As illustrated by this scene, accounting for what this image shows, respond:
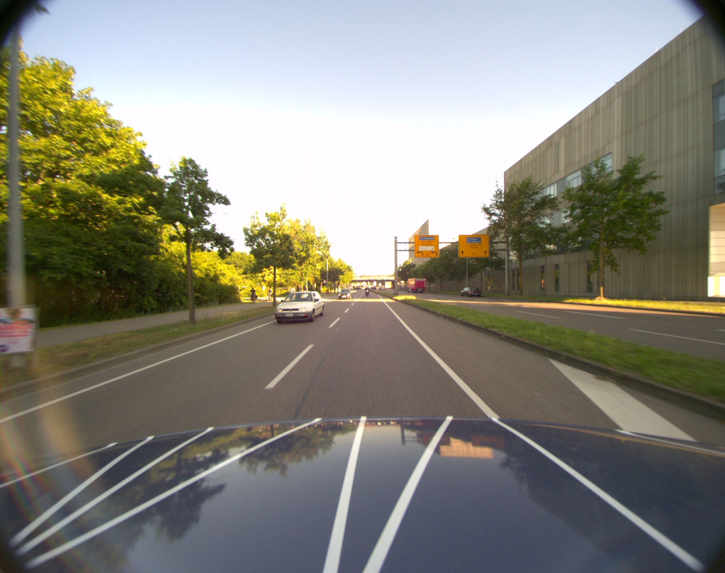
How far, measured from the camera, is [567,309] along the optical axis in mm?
17430

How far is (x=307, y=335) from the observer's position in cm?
913

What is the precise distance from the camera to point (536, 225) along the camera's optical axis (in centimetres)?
2726

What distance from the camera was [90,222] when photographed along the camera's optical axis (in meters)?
13.0

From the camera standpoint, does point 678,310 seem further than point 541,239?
No

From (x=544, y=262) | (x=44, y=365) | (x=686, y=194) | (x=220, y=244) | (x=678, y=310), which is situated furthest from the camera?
(x=544, y=262)

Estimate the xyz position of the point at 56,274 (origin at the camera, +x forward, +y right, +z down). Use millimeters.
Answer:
(9615, -11597, -559)

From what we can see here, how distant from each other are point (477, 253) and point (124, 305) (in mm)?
35947

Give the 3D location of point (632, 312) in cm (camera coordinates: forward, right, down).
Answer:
(1596, 1684, 142)

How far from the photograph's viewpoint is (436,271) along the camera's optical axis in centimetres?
5933

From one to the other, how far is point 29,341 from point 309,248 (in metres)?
24.0

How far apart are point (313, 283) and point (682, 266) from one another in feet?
213

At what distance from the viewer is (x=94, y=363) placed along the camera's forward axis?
5.65 meters

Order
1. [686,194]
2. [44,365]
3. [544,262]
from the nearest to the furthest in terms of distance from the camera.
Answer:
1. [44,365]
2. [686,194]
3. [544,262]

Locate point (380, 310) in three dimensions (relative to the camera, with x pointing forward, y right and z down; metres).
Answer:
(17.28, 1.14, 1.46)

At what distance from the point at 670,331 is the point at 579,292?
25.9 meters

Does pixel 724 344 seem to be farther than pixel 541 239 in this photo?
No

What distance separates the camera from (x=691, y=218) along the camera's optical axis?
20021 millimetres

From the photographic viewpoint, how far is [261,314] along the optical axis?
15.0 m

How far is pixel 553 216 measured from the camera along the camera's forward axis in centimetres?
2947

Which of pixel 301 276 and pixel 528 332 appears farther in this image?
pixel 301 276

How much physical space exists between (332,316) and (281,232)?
10.0m

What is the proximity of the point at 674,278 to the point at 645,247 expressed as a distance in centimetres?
416
